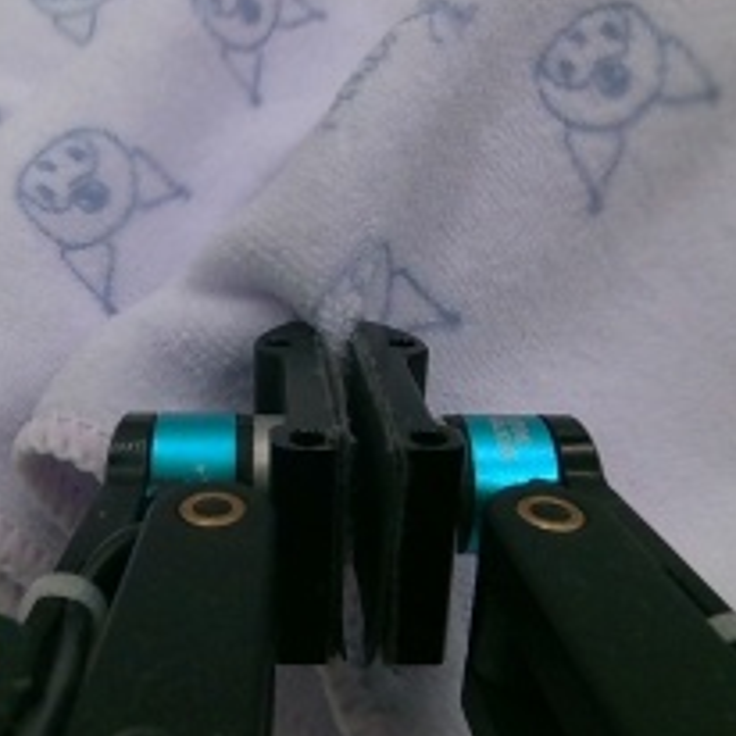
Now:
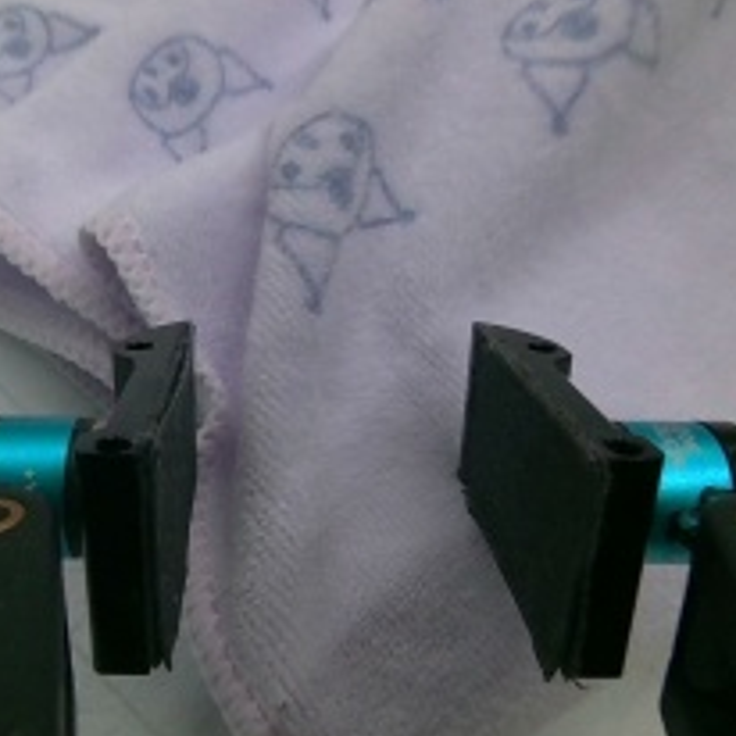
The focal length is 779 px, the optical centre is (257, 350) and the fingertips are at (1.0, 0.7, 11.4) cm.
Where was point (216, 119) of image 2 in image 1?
[127, 237]
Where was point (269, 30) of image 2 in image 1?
[190, 122]
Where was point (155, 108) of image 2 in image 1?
[53, 211]
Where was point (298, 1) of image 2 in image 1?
[224, 84]
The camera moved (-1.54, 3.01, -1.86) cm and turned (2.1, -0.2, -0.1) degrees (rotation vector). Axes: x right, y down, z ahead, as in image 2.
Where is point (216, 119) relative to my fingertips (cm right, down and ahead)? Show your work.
Same point in image 1: (127, 237)
Lens distortion: small
With the camera's turn undone = (127, 237) rotated by (-2.1, 0.2, 0.1) degrees = (131, 266)
Disparity in y = 266 - 119 = 147 px
Pixels from centre = 266 - 350 = -84 px
Depth = (focal length × move down - pixels from centre × move ahead) / disparity = (779 × 3.01 - (-84) × (-1.86)) / 147 = (2344.79 - 156.24) / 147 = 2188.55 / 147 = 14.9 cm
Right of the camera = (x - centre x) × depth / focal length = (216 - 257) × 14.9 / 779 = -0.8 cm
Down from the camera = (y - centre y) × depth / focal length = (119 - 350) × 14.9 / 779 = -4.4 cm
From the fingertips = (right, down, depth) - fingertips = (-0.8, -4.4, 14.9) - (1.0, 0.7, 11.4) = (-1.8, -5.1, 3.5) cm
Would the fingertips close on that exact spot? no
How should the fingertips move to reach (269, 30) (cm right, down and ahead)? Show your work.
Same point in image 1: (190, 122)
Lens distortion: small
With the camera's turn undone = (190, 122) rotated by (-2.1, 0.2, 0.1) degrees = (194, 153)
Disparity in y = 153 - 30 = 123 px
Pixels from centre = 153 - 350 = -197 px
Depth = (focal length × move down - pixels from centre × move ahead) / disparity = (779 × 3.01 - (-197) × (-1.86)) / 123 = (2344.79 - 366.42) / 123 = 1978.37 / 123 = 16.1 cm
Right of the camera = (x - centre x) × depth / focal length = (269 - 257) × 16.1 / 779 = 0.2 cm
Down from the camera = (y - centre y) × depth / focal length = (30 - 350) × 16.1 / 779 = -6.6 cm
From the fingertips = (right, down, depth) - fingertips = (0.2, -6.6, 16.1) - (1.0, 0.7, 11.4) = (-0.8, -7.3, 4.7) cm
Would the fingertips close on that exact spot? no
